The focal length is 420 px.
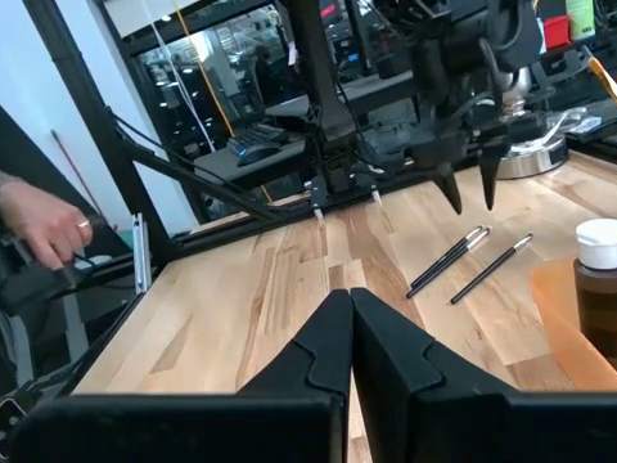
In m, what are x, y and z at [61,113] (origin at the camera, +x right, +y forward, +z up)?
(-1.884, 3.190, 0.896)

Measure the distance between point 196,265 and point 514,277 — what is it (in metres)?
0.525

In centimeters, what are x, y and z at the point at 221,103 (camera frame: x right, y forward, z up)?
(-74.1, 358.8, 109.7)

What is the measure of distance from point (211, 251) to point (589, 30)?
8.264 ft

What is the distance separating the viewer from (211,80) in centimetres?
354.7

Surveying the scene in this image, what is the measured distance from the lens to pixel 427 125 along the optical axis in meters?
0.446

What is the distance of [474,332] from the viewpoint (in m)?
0.349

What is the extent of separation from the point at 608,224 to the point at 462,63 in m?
0.231

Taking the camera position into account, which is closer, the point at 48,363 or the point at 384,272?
the point at 384,272

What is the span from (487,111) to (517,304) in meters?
0.212

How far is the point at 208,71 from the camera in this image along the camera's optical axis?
3.533 m

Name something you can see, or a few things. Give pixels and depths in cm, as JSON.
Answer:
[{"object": "brushes", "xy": [450, 263], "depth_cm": 46.3}]

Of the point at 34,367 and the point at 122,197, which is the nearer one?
the point at 122,197

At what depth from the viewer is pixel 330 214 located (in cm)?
75.1

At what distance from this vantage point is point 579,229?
0.254 meters

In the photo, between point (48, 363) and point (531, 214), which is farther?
point (48, 363)

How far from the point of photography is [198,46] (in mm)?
3488

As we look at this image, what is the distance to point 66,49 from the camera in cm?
65.9
